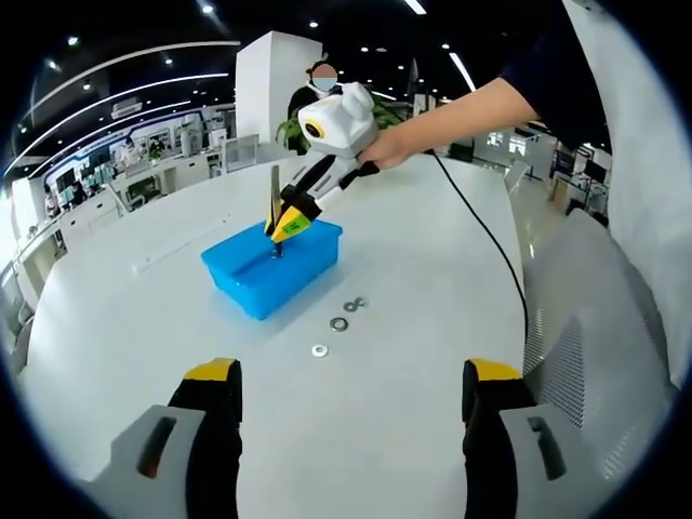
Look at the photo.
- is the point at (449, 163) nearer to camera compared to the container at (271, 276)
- no
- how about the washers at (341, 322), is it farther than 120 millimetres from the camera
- yes
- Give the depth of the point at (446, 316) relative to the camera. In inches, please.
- roughly 9.8 inches
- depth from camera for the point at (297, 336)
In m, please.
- roughly 0.223 metres
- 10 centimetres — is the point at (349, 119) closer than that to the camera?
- no
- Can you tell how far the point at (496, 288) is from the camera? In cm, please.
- roughly 28.9 centimetres
